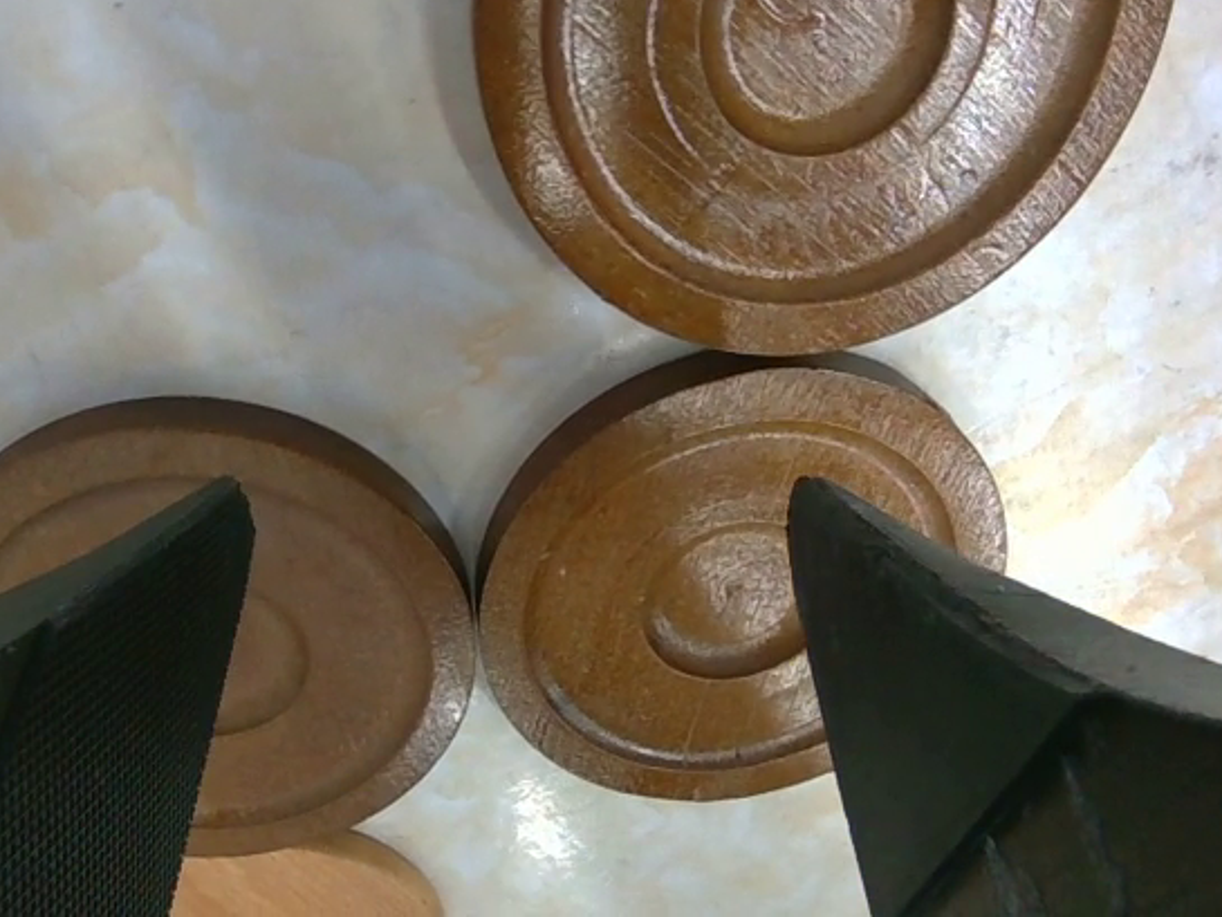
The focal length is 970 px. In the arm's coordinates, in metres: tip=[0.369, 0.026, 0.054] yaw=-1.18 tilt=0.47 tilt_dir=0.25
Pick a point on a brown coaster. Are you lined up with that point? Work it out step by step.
Brown coaster: at (644, 637)
Spot straight below the gripper: (505, 405)
Offset right in the image: about 0.028 m
Offset up in the image: about -0.051 m
Image right, in the arm's axes = (cos(yaw), sin(yaw)) = (cos(-1.18), sin(-1.18)) = (0.381, -0.925)
Image up, in the arm's axes = (-sin(yaw), cos(yaw)) = (0.925, 0.381)
Move = offset right * image right + offset up * image up = 0.028 * (0.381, -0.925) + (-0.051) * (0.925, 0.381) = (-0.037, -0.045) m
Target = tip + move = (0.369, 0.026) + (-0.037, -0.045) = (0.332, -0.019) m
Length of the move = sqrt((-0.037)^2 + (-0.045)^2) = 0.058 m
Lined up (within 0.02 m)? 0.058 >= 0.02, so no
